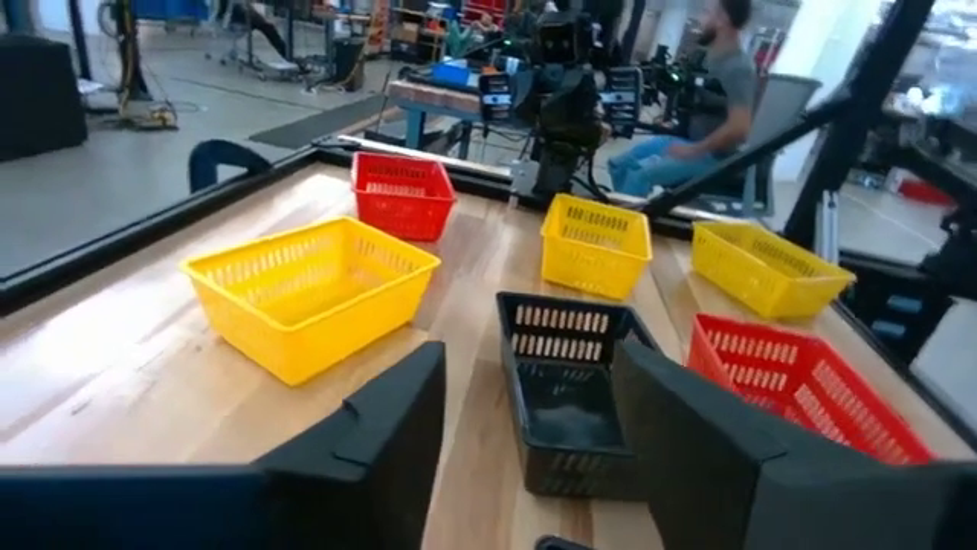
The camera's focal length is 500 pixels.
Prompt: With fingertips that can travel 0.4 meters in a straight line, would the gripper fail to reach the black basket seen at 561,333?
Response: no

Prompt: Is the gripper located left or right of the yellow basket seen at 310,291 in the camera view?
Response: right

